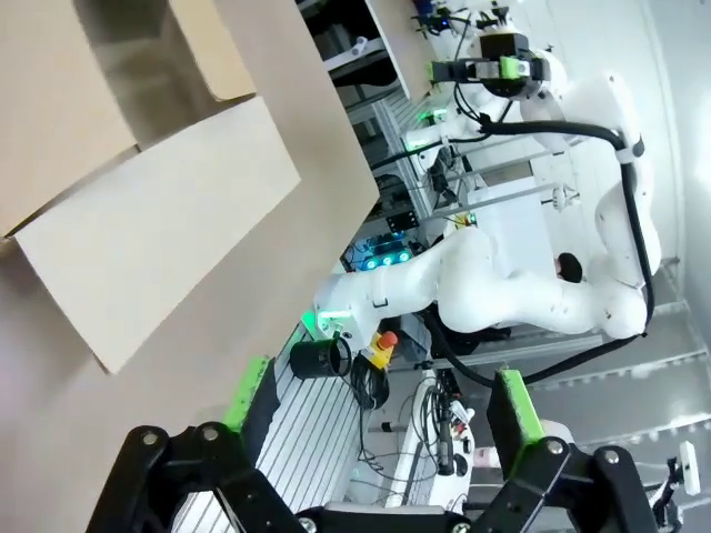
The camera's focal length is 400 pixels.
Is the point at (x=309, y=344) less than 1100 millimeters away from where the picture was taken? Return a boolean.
True

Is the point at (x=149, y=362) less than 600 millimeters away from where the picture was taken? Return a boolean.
True

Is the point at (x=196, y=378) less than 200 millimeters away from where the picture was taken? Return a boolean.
False

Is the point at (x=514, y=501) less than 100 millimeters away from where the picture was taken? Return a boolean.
True

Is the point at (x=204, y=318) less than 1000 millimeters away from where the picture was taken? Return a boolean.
True

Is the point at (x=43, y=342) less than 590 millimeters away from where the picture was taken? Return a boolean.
True

